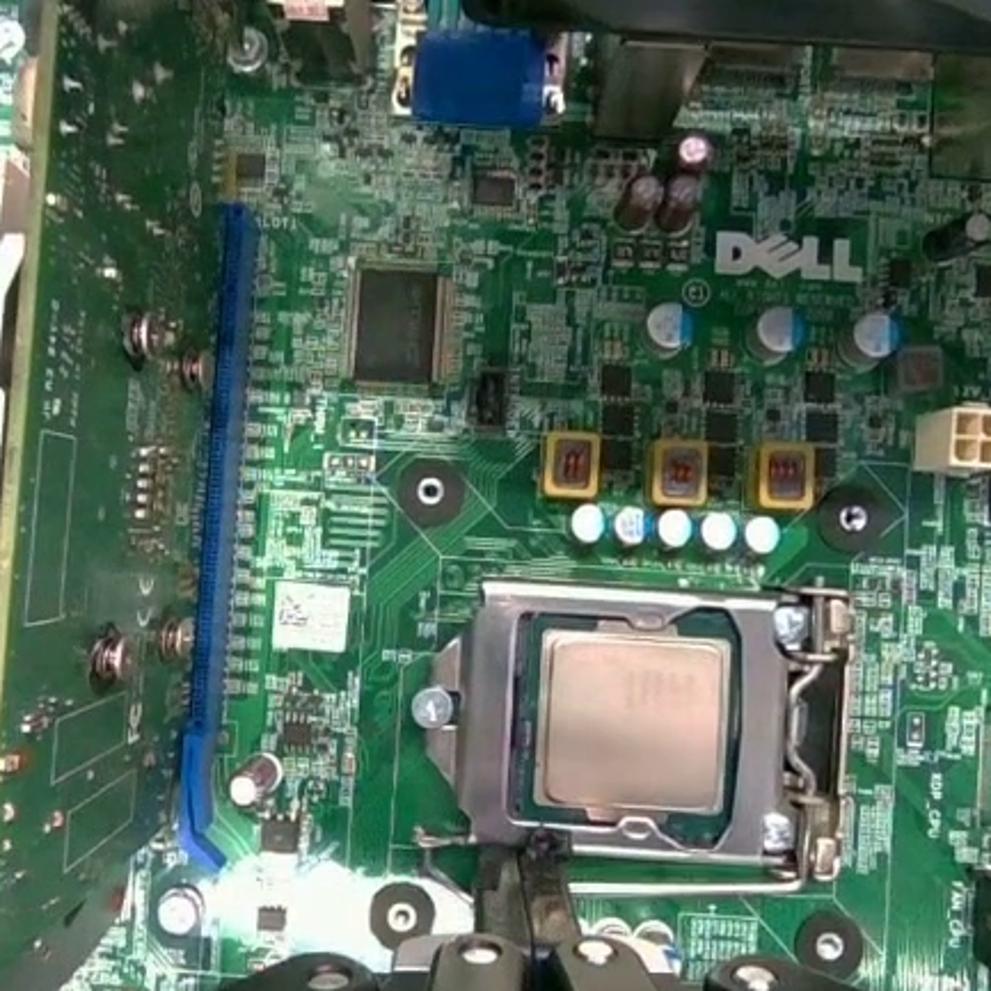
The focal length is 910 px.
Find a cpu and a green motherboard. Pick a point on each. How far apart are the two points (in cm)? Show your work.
Cpu: pixel (635, 719), depth: about 15.5 cm
Green motherboard: pixel (484, 403), depth: about 15.8 cm
Offset across the image: about 6.0 cm
Depth offset = 15.8 - 15.5 = 0.3 cm
Straight-line distance = sqrt(offset across the image^2 + depth offset^2) = sqrt(6.0^2 + 0.3^2) = 6.0 cm
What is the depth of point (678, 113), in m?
0.154
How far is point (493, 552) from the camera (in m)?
0.162
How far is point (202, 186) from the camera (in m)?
0.139
